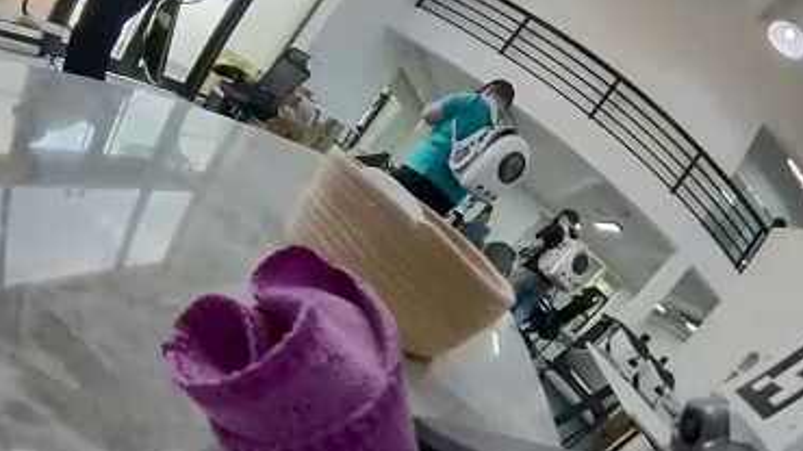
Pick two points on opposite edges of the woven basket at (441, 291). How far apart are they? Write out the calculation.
True span ≈ 17.6 cm
Edges: (315, 179), (475, 332)
Span in pixels = √((475 - 315)² + (332 - 179)²) = 221 px
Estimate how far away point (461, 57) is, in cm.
412.4
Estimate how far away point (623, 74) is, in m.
3.404
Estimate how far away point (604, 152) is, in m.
3.604
